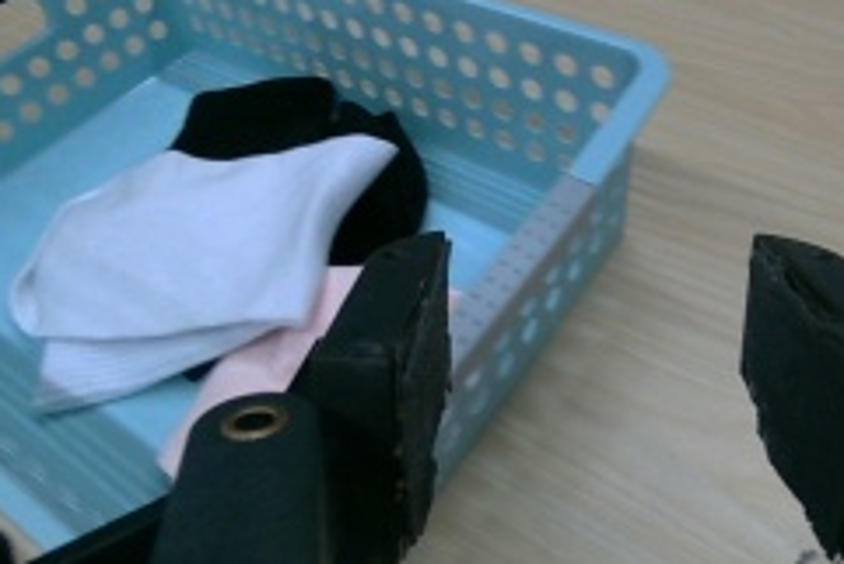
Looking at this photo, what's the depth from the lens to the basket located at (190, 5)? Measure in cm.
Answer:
~38.3 centimeters
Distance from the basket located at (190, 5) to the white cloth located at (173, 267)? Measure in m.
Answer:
~0.180 meters
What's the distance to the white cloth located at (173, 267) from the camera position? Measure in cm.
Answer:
~26.8 centimeters
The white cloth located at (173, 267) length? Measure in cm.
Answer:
~14.4 centimeters
